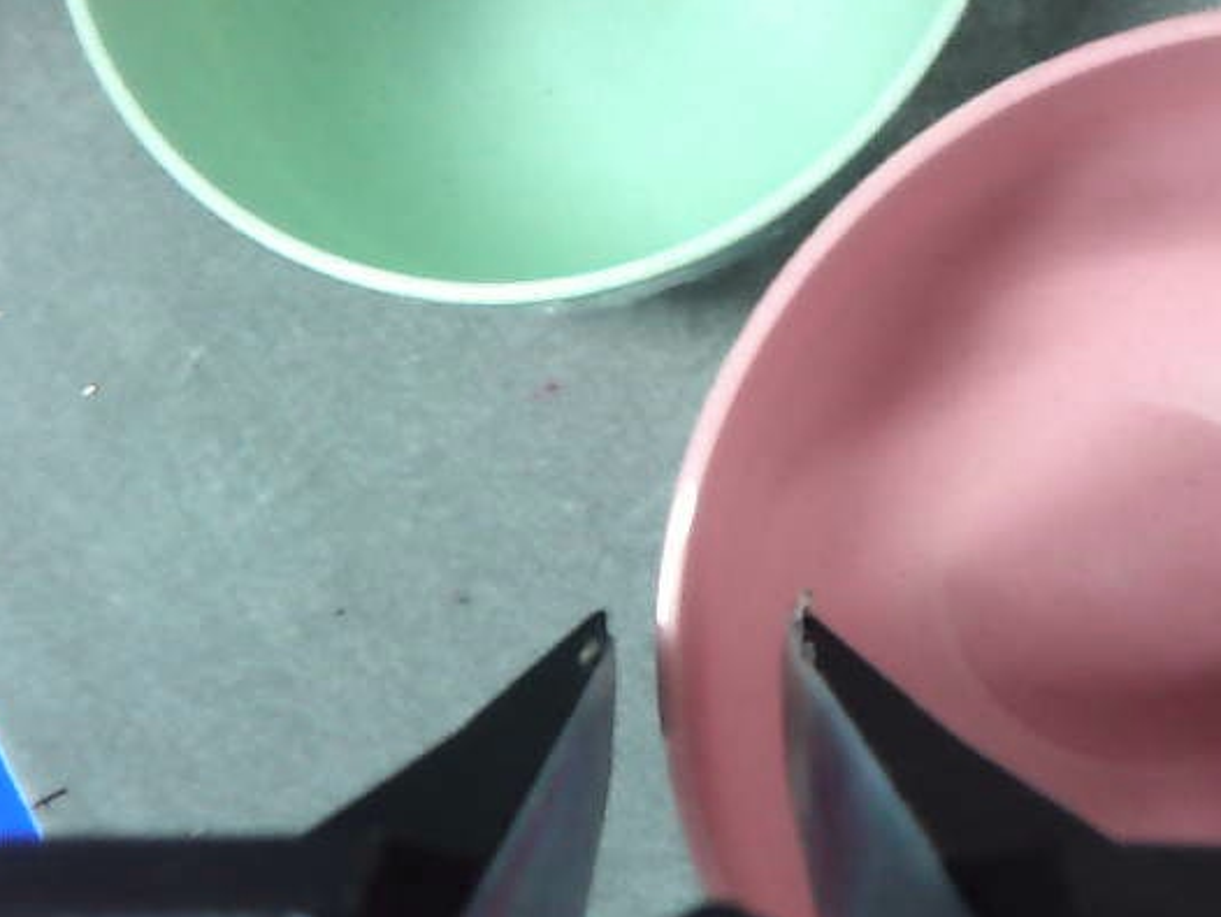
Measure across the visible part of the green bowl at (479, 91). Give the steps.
True size ≈ 11.6 cm
Opposite edges: (107, 91), (908, 91)
Apparent size = 908 - 107 = 801 px
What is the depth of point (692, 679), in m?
0.126
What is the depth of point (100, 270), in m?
0.235
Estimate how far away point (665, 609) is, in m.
0.124
